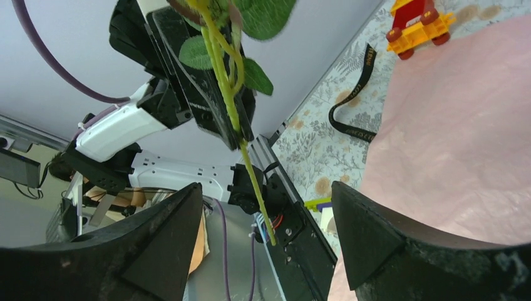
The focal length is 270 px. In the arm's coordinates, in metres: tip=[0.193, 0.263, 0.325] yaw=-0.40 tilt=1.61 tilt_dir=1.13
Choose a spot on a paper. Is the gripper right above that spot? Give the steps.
Paper: pixel (447, 175)
Spot straight below the gripper: (478, 295)
Gap right in the picture ≈ 0.033 m, ignoring height (the point only appears left of the landing spot because of the viewpoint)
Gap up in the picture ≈ 0.148 m
Picture right, in the arm's axes = (cos(yaw), sin(yaw)) = (cos(-0.40), sin(-0.40)) = (0.921, -0.389)
Picture up, in the arm's axes = (-sin(yaw), cos(yaw)) = (0.389, 0.921)
Move = gap right × picture right + gap up × picture up = 0.033 × (0.921, -0.389) + 0.148 × (0.389, 0.921) = (0.088, 0.123) m
Target = tip + move = (0.193, 0.263) + (0.088, 0.123) = (0.281, 0.386) m
Distance to move = √(0.088² + 0.123²) = 0.151 m
Lined up (within 0.02 m)? 0.151 ≥ 0.02, so no
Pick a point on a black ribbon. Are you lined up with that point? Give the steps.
Black ribbon: pixel (362, 134)
Spot straight below the gripper: (478, 295)
Gap right in the picture ≈ -0.061 m
Gap up in the picture ≈ 0.304 m
Picture right, in the arm's axes = (cos(yaw), sin(yaw)) = (cos(-0.40), sin(-0.40)) = (0.921, -0.389)
Picture up, in the arm's axes = (-sin(yaw), cos(yaw)) = (0.389, 0.921)
Move = gap right × picture right + gap up × picture up = -0.061 × (0.921, -0.389) + 0.304 × (0.389, 0.921) = (0.062, 0.304) m
Target = tip + move = (0.193, 0.263) + (0.062, 0.304) = (0.255, 0.567) m
Distance to move = √(0.062² + 0.304²) = 0.310 m
Lined up (within 0.02 m)? 0.310 ≥ 0.02, so no
